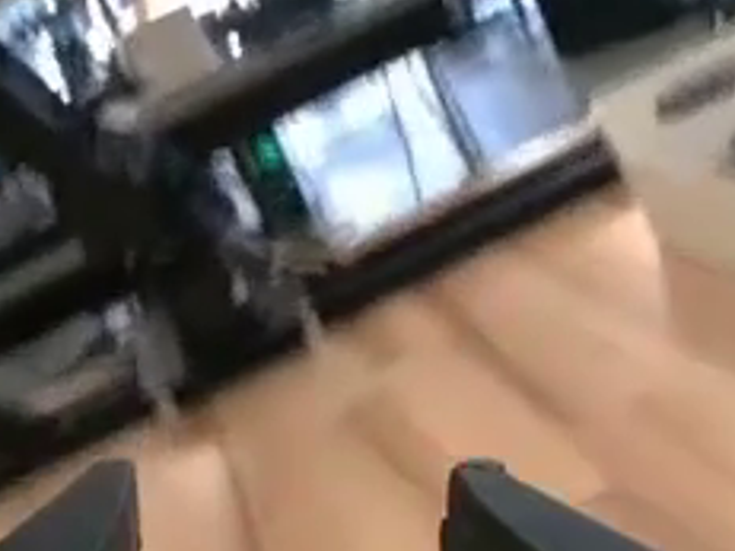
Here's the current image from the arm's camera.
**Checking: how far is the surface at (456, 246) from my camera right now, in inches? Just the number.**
27.4

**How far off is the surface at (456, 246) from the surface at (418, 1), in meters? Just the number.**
0.451

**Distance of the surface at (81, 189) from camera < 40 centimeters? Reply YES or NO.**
NO.

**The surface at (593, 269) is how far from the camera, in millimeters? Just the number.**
591

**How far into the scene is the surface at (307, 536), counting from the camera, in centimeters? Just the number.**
44.8

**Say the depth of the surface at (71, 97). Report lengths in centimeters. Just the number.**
61.1

